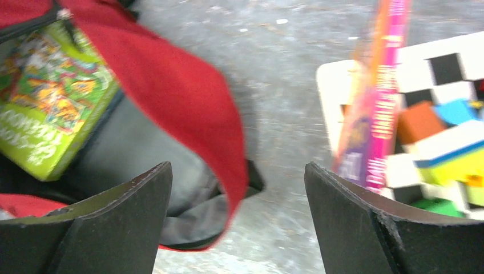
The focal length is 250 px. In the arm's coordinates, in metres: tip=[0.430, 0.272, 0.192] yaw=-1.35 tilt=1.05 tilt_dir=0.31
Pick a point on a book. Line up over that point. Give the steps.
Book: pixel (374, 103)
Where the gripper would land: (261, 172)
Offset right in the image ≈ 0.098 m
Offset up in the image ≈ 0.050 m
Image right, in the arm's axes = (cos(yaw), sin(yaw)) = (cos(-1.35), sin(-1.35)) = (0.219, -0.976)
Image up, in the arm's axes = (-sin(yaw), cos(yaw)) = (0.976, 0.219)
Move = offset right × image right + offset up × image up = 0.098 × (0.219, -0.976) + 0.050 × (0.976, 0.219) = (0.070, -0.085) m
New position = tip + move = (0.430, 0.272) + (0.070, -0.085) = (0.500, 0.187) m
Length of the move = √(0.070² + (-0.085)²) = 0.110 m
Lined up before the move (within 0.02 m)? 0.110 ≥ 0.02, so no
